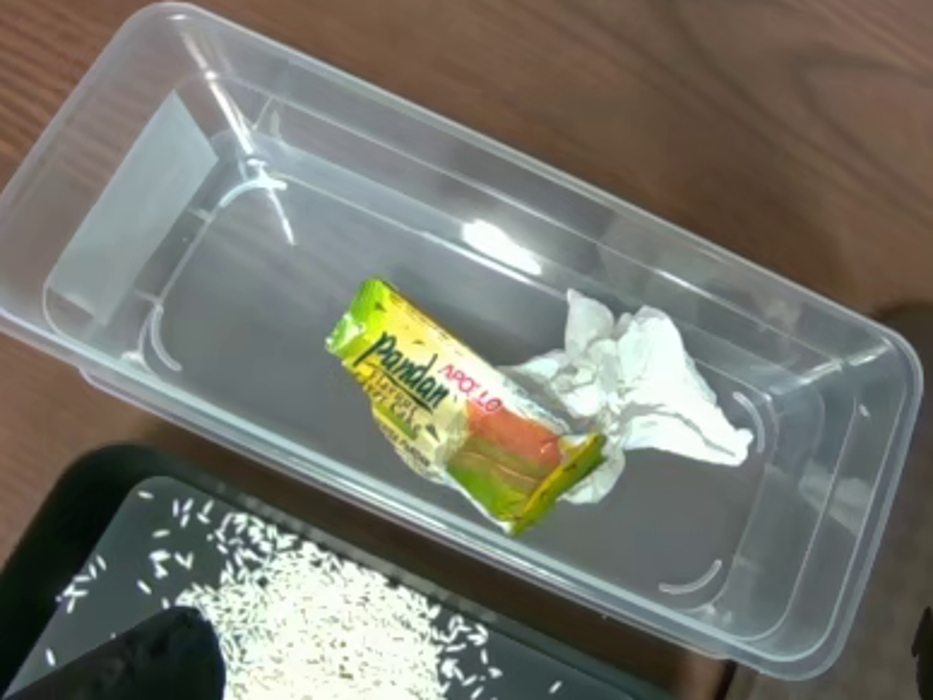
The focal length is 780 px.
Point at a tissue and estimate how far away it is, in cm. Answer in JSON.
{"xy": [631, 390], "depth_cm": 34.0}
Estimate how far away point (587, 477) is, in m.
0.324
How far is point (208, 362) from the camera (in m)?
0.356
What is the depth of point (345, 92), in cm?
29.3
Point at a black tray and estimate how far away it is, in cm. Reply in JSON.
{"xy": [20, 624], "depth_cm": 30.7}
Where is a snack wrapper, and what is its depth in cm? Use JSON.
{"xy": [474, 436], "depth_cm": 33.6}
